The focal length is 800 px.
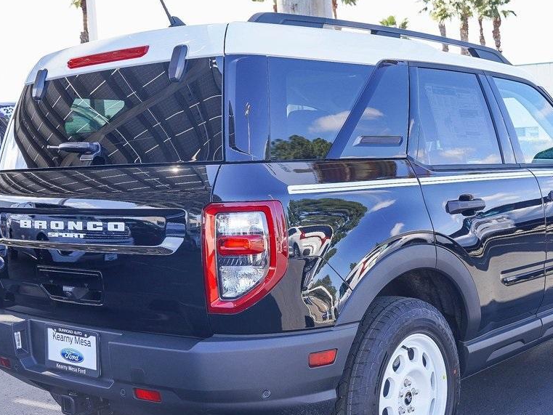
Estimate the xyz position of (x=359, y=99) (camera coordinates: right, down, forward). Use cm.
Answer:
(36, -46, 344)

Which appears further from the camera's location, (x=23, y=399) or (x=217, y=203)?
(x=23, y=399)

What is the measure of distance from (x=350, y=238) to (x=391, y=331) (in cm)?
43

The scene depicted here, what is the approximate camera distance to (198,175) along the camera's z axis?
292cm

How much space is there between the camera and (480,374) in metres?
5.12

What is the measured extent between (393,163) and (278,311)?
3.15 ft

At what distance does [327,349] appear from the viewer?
9.71 ft

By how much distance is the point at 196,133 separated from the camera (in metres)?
3.03

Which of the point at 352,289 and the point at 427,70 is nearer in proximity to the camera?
the point at 352,289

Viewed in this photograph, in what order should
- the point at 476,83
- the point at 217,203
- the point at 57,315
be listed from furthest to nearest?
the point at 476,83 > the point at 57,315 > the point at 217,203

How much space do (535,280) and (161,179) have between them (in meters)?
2.20

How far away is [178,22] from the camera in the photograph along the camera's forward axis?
3.58 meters

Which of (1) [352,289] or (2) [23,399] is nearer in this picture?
(1) [352,289]

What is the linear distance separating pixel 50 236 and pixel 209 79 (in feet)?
2.99

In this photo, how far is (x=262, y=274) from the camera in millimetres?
2839

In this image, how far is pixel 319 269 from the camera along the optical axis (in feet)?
9.66

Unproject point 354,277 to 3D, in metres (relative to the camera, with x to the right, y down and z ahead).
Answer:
(0.30, 0.27, 3.06)

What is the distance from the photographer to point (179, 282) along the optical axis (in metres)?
2.91

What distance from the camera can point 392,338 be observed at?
319 centimetres

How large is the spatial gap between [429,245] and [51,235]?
61.8 inches

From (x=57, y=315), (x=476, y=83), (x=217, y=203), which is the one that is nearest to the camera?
(x=217, y=203)

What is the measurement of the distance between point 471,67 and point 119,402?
2.46 m

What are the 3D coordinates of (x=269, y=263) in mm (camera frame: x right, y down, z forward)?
(-26, 198, 2839)
